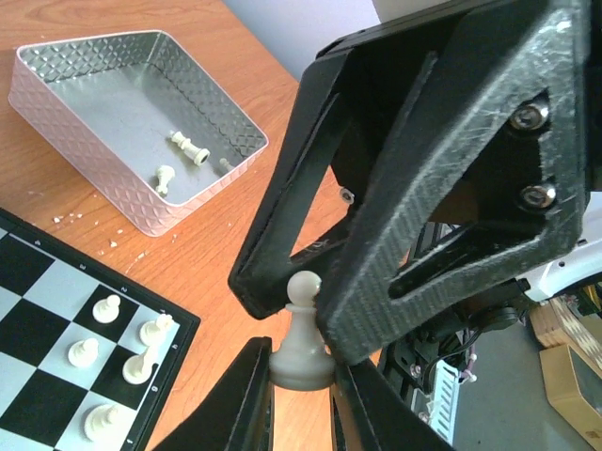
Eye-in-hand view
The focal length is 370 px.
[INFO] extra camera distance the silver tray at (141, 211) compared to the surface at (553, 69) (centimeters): 23.0
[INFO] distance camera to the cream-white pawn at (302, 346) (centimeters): 7.7
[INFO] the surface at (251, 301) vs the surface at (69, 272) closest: surface at (251, 301)
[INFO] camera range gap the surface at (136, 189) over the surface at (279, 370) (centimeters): 21.1
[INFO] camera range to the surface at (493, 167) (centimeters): 8.9
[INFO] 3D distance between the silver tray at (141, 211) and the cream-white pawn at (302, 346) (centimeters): 26.0
